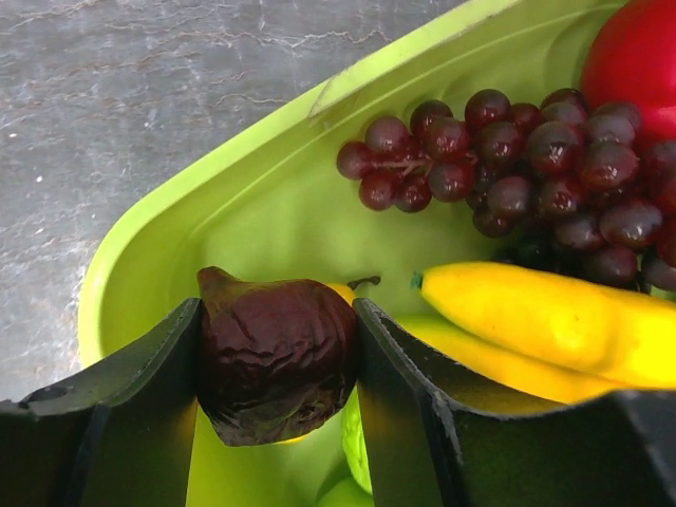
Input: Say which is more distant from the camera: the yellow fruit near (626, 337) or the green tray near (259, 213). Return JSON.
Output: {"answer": "green tray"}
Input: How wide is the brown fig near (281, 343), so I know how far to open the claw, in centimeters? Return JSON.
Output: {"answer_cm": 3.3}
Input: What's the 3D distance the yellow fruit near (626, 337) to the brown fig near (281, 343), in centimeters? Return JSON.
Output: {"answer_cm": 13.7}
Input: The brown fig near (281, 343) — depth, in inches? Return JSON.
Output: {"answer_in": 4.7}
